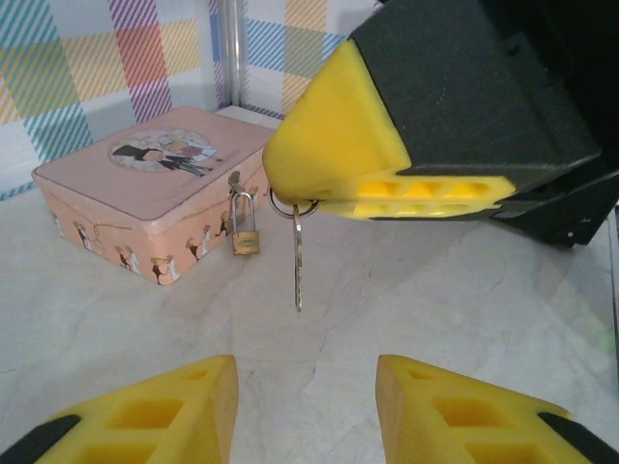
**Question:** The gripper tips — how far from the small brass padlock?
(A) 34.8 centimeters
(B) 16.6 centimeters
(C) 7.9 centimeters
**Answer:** A

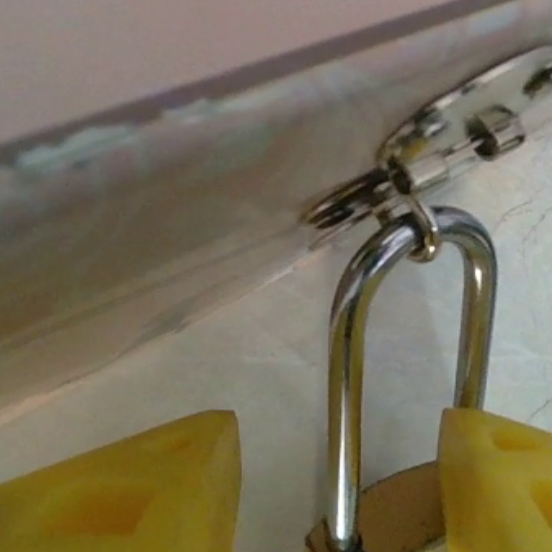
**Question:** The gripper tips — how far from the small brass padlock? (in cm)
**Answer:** 2.3 centimeters

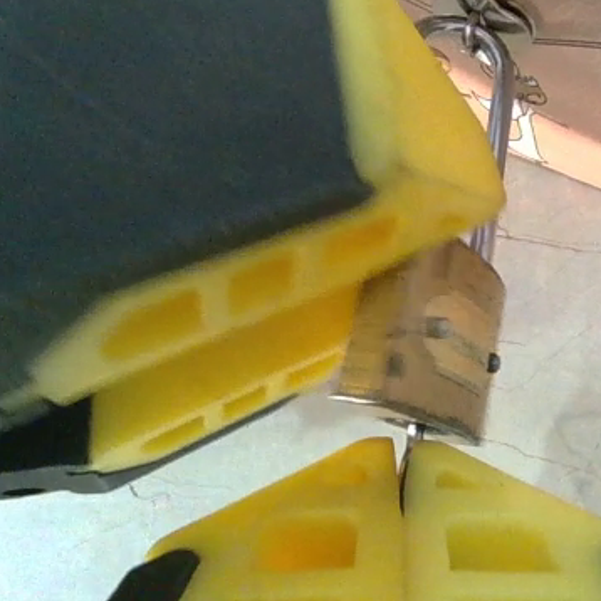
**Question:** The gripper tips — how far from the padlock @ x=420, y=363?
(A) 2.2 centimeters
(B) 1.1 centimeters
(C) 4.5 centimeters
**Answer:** A

